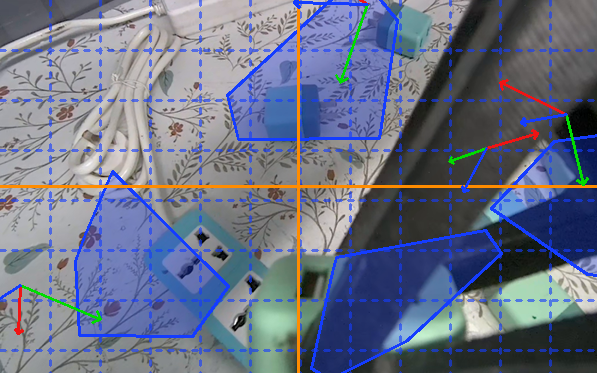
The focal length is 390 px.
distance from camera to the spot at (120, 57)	42.7 centimeters
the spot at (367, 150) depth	33.6 centimeters
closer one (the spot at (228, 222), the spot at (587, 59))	The spot at (587, 59)
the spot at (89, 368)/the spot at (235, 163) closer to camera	The spot at (89, 368)
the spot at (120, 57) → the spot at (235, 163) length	18.4 centimeters
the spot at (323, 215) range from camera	31.0 centimeters
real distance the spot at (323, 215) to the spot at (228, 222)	7.4 centimeters
